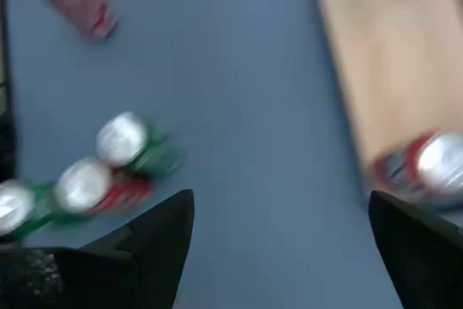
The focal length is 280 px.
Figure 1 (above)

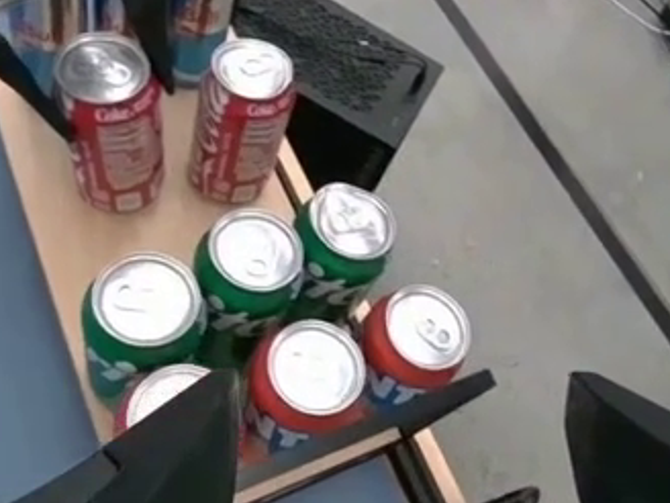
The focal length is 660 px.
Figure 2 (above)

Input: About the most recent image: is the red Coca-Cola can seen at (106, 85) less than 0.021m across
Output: No
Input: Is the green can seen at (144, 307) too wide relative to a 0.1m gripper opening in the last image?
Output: No
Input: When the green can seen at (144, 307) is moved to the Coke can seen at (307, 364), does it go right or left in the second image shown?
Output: Right
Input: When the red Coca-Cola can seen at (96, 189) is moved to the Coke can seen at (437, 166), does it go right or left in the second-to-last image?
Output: Right
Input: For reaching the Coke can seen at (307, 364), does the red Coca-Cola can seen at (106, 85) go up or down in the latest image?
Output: Down
